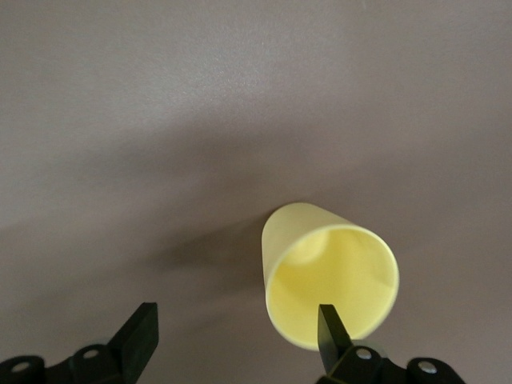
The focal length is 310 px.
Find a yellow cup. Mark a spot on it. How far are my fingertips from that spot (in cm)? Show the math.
Where the fingertips would meet: pixel (239, 312), depth: about 16.4 cm
Yellow cup: pixel (322, 259), depth: about 24.3 cm
Ahead = object depth - fingertip depth = 24.3 - 16.4 = 7.9 cm
Right of the fingertips: about 6.1 cm
Down from the fingertips: about -1.2 cm
Total distance = sqrt(ahead^2 + right^2 + down^2) = sqrt(7.9^2 + 6.1^2 + (-1.2)^2) = 10.1 cm
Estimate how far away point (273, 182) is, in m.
0.23
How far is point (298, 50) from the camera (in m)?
0.21
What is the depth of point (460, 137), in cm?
24.3
